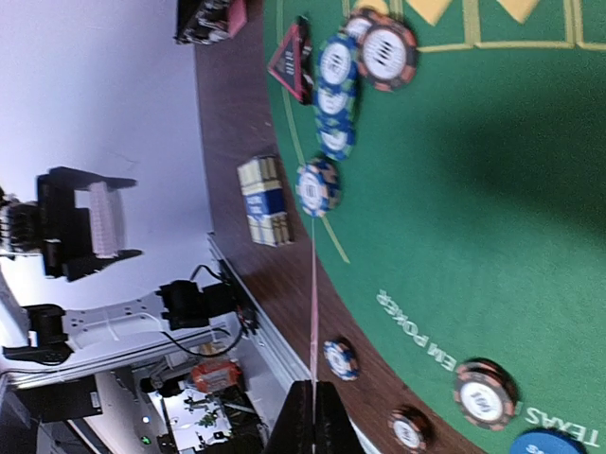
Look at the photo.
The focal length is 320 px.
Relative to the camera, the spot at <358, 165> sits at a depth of 7.9 inches.
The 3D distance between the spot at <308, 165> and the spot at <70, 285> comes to 28.6 inches.
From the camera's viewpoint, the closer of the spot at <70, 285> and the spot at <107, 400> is the spot at <70, 285>.
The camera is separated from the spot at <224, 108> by 16.9 inches.
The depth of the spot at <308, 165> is 9.0 inches.
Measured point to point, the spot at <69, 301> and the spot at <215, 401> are 132.1 inches apart.
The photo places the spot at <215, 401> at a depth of 131.4 inches.
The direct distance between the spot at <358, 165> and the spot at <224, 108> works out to 12.0 inches.
